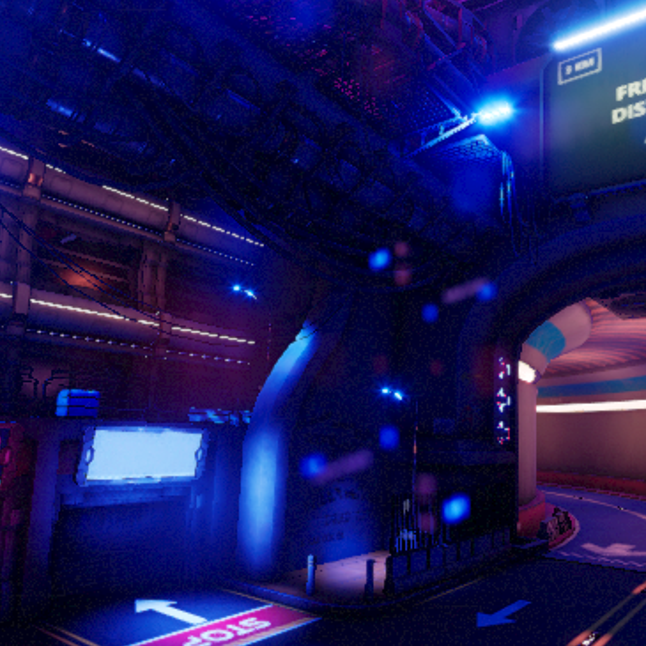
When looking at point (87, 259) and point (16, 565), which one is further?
point (87, 259)

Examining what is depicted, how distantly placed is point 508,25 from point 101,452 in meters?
24.6

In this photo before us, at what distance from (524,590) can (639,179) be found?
13551 millimetres

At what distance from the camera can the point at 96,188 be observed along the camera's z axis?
74.0ft

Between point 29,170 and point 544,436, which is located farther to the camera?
point 544,436

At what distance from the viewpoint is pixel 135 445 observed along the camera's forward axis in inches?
653

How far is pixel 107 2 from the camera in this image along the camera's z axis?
11606mm

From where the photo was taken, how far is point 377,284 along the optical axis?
23005 mm

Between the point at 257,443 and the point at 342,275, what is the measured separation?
22.8 feet

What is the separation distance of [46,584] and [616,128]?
21.4 m

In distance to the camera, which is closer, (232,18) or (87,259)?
(232,18)

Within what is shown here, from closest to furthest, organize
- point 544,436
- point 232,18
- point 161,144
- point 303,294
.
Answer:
point 232,18
point 161,144
point 303,294
point 544,436

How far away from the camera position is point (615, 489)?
4800 centimetres

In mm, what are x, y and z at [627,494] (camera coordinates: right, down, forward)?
(26719, 15089, 45204)

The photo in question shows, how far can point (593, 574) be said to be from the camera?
1820cm

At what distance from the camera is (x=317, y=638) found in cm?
1270

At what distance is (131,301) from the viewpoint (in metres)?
24.2

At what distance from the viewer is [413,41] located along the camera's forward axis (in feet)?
62.2

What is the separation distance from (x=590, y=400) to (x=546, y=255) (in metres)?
38.6

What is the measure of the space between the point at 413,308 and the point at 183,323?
9492 mm

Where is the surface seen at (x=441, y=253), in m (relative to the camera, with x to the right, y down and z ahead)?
(4.38, -2.45, 20.33)

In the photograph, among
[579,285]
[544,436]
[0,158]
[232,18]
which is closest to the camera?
[232,18]

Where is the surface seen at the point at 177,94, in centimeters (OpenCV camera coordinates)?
(-282, -459, 1257)
